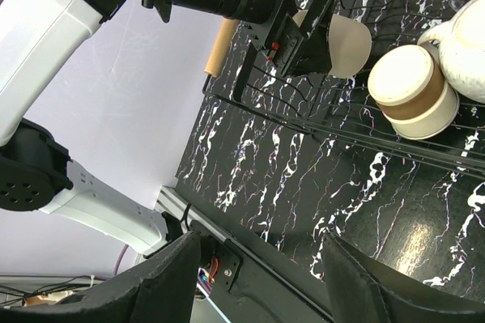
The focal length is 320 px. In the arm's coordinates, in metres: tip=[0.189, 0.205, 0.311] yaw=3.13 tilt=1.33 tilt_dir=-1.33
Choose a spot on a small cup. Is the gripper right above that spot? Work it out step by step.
Small cup: pixel (409, 88)
Spot straight below the gripper: (453, 279)
Offset right in the image ≈ 0.028 m (as if seen from straight overhead; perspective puts the point's pixel left of the landing spot)
Offset up in the image ≈ 0.174 m
Image right, in the arm's axes = (cos(yaw), sin(yaw)) = (cos(3.13), sin(3.13)) = (-1.000, 0.012)
Image up, in the arm's axes = (-sin(yaw), cos(yaw)) = (-0.012, -1.000)
Move = offset right × image right + offset up × image up = 0.028 × (-1.000, 0.012) + 0.174 × (-0.012, -1.000) = (-0.030, -0.174) m
New position = tip + move = (0.189, 0.205) + (-0.030, -0.174) = (0.159, 0.031) m
Distance to move = √((-0.030)² + (-0.174)²) = 0.177 m
Lined up (within 0.02 m)? 0.177 ≥ 0.02, so no
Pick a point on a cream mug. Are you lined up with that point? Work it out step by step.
Cream mug: pixel (479, 38)
Spot straight below the gripper: (453, 279)
Offset right in the image ≈ 0.092 m
Offset up in the image ≈ 0.191 m
Image right, in the arm's axes = (cos(yaw), sin(yaw)) = (cos(3.13), sin(3.13)) = (-1.000, 0.012)
Image up, in the arm's axes = (-sin(yaw), cos(yaw)) = (-0.012, -1.000)
Move = offset right × image right + offset up × image up = 0.092 × (-1.000, 0.012) + 0.191 × (-0.012, -1.000) = (-0.094, -0.190) m
New position = tip + move = (0.189, 0.205) + (-0.094, -0.190) = (0.095, 0.015) m
Distance to move = √((-0.094)² + (-0.190)²) = 0.212 m
Lined up (within 0.02 m)? 0.212 ≥ 0.02, so no
